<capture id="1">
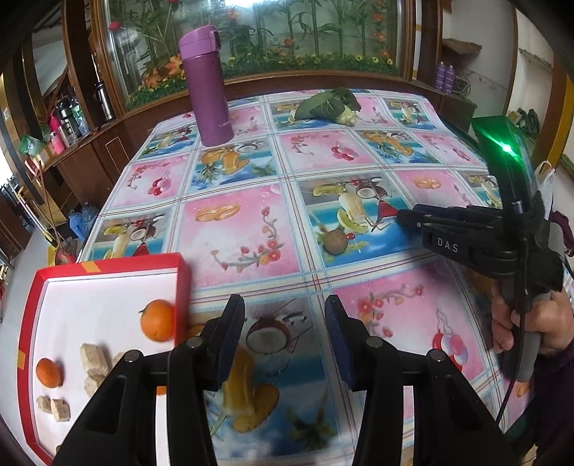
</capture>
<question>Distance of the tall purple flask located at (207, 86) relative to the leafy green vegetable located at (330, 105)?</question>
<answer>Approximately 0.236 m</answer>
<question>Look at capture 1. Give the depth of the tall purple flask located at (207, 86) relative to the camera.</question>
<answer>Approximately 0.279 m</answer>
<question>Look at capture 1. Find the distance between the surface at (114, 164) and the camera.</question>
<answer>Approximately 1.035 m</answer>
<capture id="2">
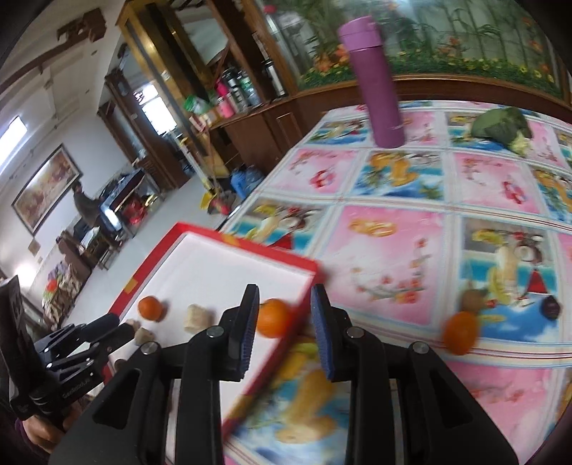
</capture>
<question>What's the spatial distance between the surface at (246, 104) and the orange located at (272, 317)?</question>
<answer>Approximately 1.728 m</answer>
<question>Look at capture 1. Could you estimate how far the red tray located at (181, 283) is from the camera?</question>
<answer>Approximately 0.171 m</answer>
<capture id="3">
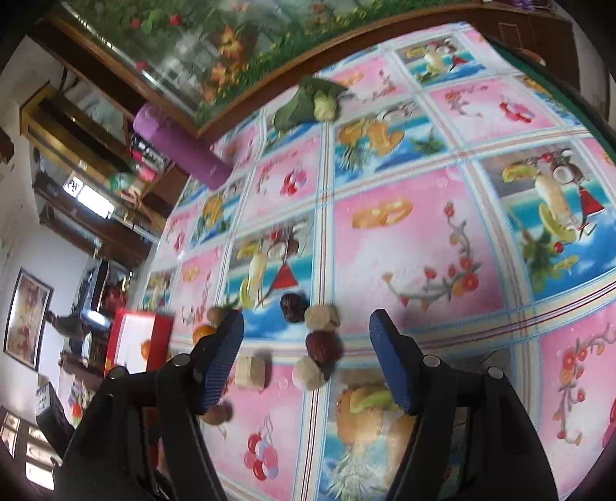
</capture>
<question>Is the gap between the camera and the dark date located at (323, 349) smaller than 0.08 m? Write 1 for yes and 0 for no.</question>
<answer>0</answer>
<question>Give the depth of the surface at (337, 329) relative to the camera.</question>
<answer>Approximately 0.169 m</answer>
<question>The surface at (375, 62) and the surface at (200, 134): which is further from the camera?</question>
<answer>The surface at (200, 134)</answer>
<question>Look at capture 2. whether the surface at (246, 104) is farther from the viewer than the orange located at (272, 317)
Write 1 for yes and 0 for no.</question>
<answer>1</answer>
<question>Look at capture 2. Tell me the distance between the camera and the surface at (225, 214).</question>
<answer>Approximately 2.022 m</answer>
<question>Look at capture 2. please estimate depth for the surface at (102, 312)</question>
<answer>Approximately 1.834 m</answer>
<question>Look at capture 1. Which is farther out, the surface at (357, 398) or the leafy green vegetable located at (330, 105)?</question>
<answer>The leafy green vegetable located at (330, 105)</answer>
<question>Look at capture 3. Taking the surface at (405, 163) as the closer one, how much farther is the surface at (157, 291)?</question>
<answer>Approximately 0.199 m</answer>
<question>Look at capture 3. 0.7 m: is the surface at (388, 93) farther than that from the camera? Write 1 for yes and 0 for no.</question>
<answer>0</answer>
